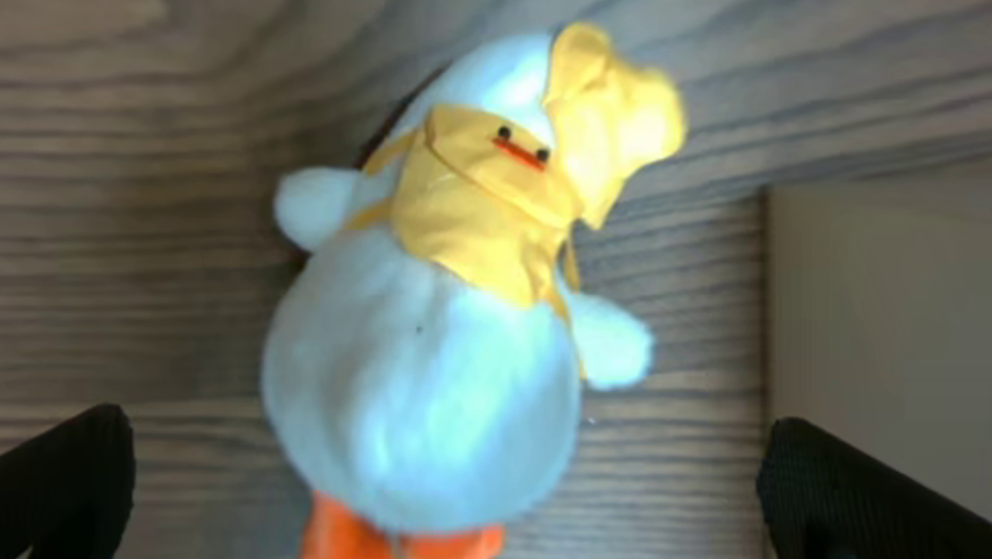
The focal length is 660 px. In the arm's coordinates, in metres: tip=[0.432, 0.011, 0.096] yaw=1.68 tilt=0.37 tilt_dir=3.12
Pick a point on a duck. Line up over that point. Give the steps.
Duck: pixel (442, 344)
Spot straight below the gripper: (438, 364)
Gap right in the picture ≈ 0.001 m
Gap up in the picture ≈ 0.004 m
Picture right, in the arm's axes = (cos(yaw), sin(yaw)) = (cos(1.68), sin(1.68)) = (-0.109, 0.994)
Picture up, in the arm's axes = (-sin(yaw), cos(yaw)) = (-0.994, -0.109)
Move = gap right × picture right + gap up × picture up = 0.001 × (-0.109, 0.994) + 0.004 × (-0.994, -0.109) = (-0.004, 0.001) m
Goal = tip + move = (0.432, 0.011) + (-0.004, 0.001) = (0.428, 0.012) m
Distance to move = √((-0.004)² + 0.001²) = 0.004 m
Lined up before moving (within 0.02 m)? 0.004 < 0.02, so yes
